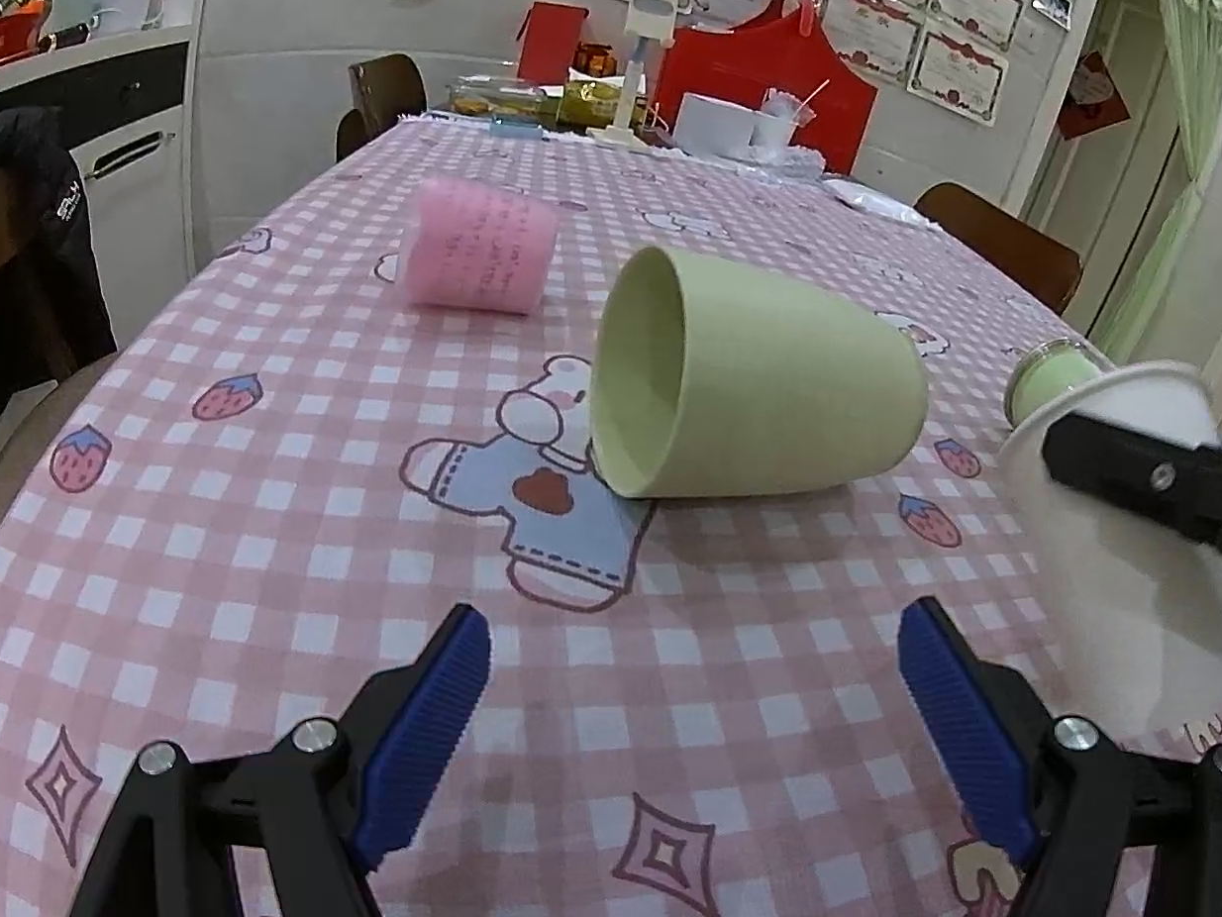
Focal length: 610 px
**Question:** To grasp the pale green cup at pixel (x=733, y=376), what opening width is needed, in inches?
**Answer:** 2.6 inches

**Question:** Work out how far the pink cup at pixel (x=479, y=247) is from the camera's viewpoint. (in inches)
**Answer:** 9.5 inches

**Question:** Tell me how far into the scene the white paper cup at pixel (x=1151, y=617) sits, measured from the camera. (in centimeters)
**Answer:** 10.5 centimeters

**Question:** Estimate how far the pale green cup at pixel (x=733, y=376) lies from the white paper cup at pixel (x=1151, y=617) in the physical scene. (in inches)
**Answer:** 4.8 inches

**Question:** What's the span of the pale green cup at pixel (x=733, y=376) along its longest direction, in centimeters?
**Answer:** 11.7 centimeters

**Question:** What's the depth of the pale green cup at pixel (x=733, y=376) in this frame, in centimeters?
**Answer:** 15.8 centimeters

